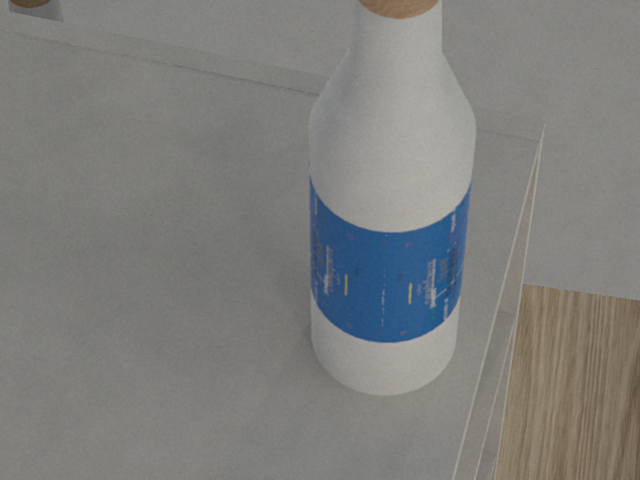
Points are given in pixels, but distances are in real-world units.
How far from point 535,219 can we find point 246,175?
5.433 feet

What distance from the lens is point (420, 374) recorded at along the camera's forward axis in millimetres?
832

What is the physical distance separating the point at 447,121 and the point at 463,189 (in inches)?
1.51

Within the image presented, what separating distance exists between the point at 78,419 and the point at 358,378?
11.4cm

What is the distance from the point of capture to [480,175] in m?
0.90

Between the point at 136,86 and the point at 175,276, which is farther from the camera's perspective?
the point at 136,86

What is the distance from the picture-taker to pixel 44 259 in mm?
878

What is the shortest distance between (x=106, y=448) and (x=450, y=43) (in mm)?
1915

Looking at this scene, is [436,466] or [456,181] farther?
[436,466]

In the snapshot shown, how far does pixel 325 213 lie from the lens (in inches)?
29.75

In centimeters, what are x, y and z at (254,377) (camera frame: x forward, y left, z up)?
(84.4, 2.7, -5.6)

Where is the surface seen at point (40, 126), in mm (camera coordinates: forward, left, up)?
(919, 124, 50)

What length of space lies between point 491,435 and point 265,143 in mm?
289

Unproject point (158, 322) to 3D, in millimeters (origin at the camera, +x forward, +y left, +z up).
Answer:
(859, 67, -34)

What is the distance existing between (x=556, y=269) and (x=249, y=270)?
164.6 centimetres

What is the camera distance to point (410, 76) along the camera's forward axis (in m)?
0.70

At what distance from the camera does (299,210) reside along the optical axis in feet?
2.93

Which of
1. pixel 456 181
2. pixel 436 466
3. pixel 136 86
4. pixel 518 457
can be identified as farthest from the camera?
pixel 518 457

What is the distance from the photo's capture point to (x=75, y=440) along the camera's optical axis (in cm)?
82.8

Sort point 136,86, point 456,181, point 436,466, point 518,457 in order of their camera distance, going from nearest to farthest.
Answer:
point 456,181
point 436,466
point 136,86
point 518,457

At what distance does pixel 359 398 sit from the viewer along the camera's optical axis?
0.84m

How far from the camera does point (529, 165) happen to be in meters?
0.91
